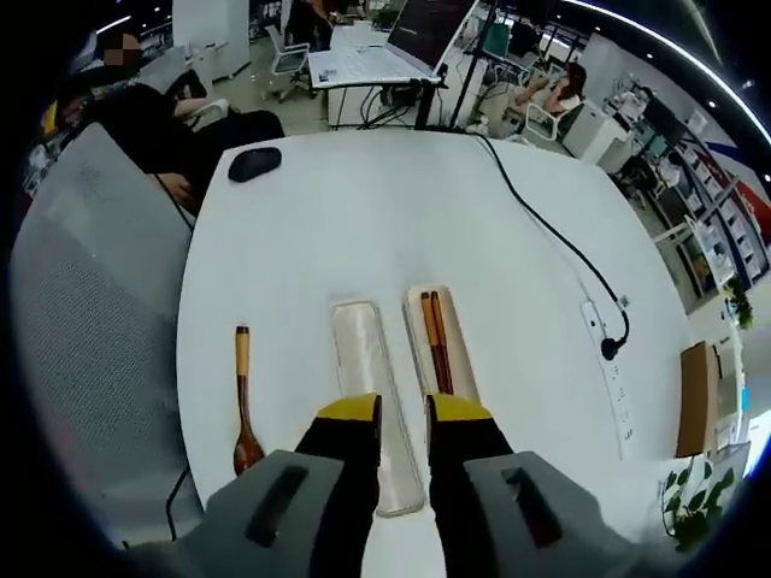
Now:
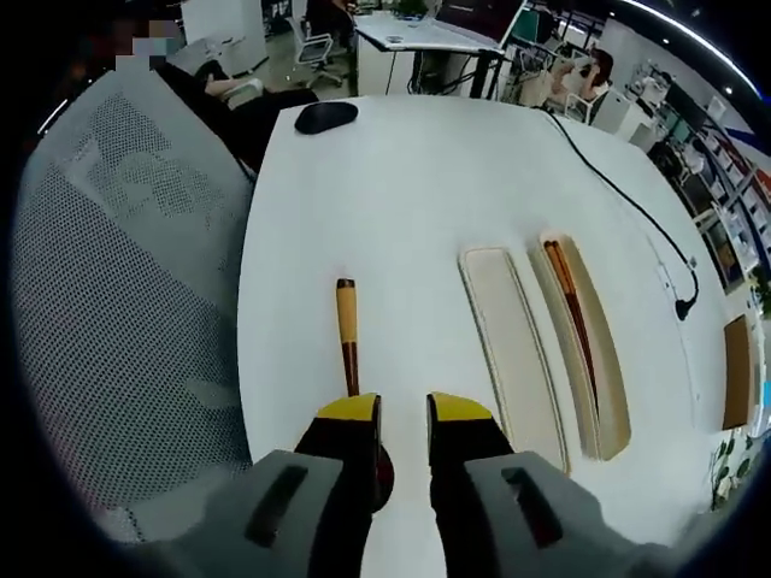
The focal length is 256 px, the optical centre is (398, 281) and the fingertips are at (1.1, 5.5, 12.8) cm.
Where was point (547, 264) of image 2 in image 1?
[419, 316]
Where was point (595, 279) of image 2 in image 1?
[482, 327]
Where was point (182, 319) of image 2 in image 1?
[139, 329]
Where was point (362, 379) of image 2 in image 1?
[250, 403]
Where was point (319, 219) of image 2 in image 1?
[233, 272]
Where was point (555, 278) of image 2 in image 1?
[425, 330]
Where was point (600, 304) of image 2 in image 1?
[468, 355]
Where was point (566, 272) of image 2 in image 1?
[439, 324]
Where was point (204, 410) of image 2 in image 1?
[150, 407]
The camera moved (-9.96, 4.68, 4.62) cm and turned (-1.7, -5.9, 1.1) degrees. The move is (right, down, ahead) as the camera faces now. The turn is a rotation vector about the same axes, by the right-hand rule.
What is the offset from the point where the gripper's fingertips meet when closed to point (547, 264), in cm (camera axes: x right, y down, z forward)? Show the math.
Same point in image 1: (419, 316)
Lens distortion: too large to triangulate
Depth by eye ≈ 22.0 cm
Right of the camera ≈ 14.6 cm
Down from the camera ≈ -1.6 cm
Offset = (right, down, depth) - fingertips = (14.6, -1.6, 22.0) - (1.1, 5.5, 12.8) = (13.5, -7.1, 9.2) cm
Is that point where the fingertips would close? no
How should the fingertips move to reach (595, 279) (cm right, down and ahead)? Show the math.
Same point in image 1: (482, 327)
Lens distortion: too large to triangulate
Depth by eye ≈ 23.5 cm
Right of the camera ≈ 23.1 cm
Down from the camera ≈ -0.1 cm
Offset = (right, down, depth) - fingertips = (23.1, -0.1, 23.5) - (1.1, 5.5, 12.8) = (22.0, -5.6, 10.7) cm
Is that point where the fingertips would close? no
